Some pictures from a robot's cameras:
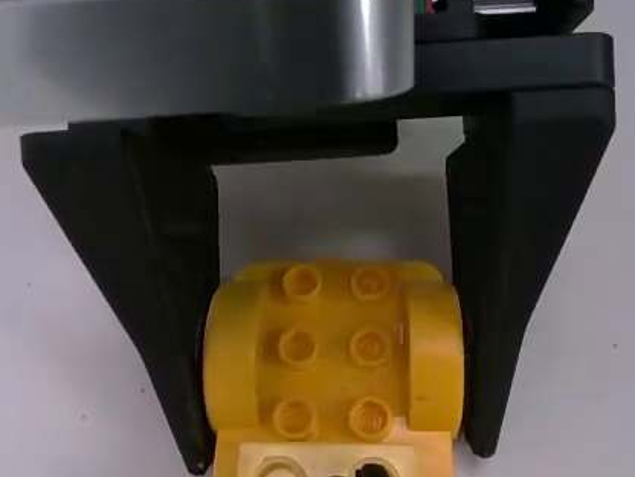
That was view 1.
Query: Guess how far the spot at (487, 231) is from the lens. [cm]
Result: About 11.1 cm
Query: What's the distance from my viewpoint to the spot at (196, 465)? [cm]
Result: About 13.8 cm
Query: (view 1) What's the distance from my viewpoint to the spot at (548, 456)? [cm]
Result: About 13.8 cm
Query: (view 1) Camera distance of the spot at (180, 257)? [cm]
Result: About 13.0 cm
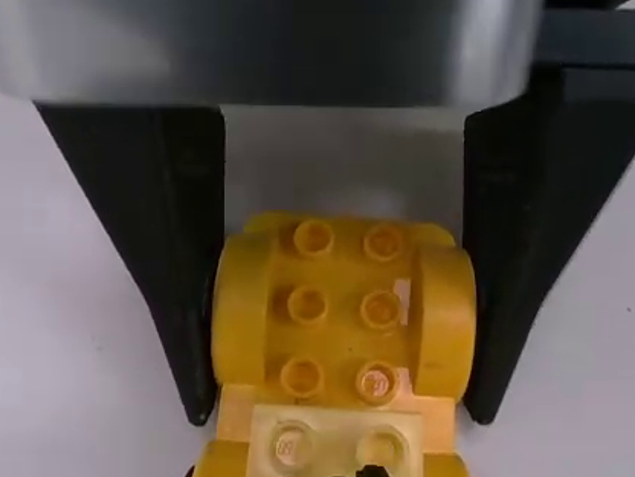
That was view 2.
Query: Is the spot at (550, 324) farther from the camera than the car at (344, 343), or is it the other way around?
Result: The spot at (550, 324)
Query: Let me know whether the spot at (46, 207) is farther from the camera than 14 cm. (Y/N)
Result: Y
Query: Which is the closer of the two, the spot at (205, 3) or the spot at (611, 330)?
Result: The spot at (205, 3)
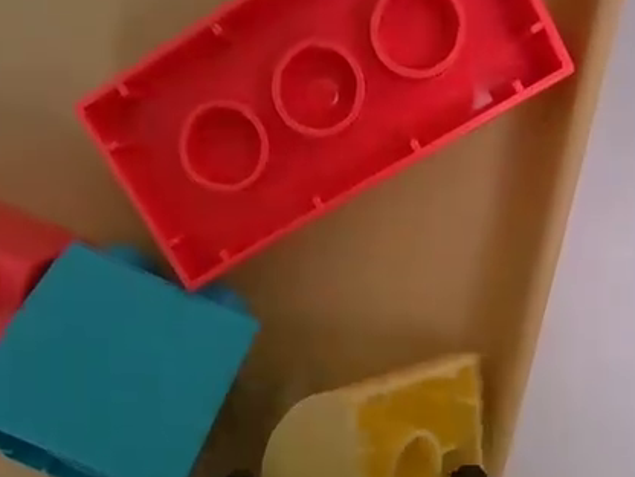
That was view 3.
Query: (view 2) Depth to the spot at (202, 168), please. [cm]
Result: About 12.1 cm
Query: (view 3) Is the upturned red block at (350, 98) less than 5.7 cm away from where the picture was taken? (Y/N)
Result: N
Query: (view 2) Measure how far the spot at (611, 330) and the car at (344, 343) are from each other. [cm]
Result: About 7.8 cm
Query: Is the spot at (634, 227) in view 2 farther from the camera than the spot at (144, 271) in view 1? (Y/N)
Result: Y
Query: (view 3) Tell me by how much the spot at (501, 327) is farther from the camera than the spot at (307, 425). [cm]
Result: About 2.1 cm
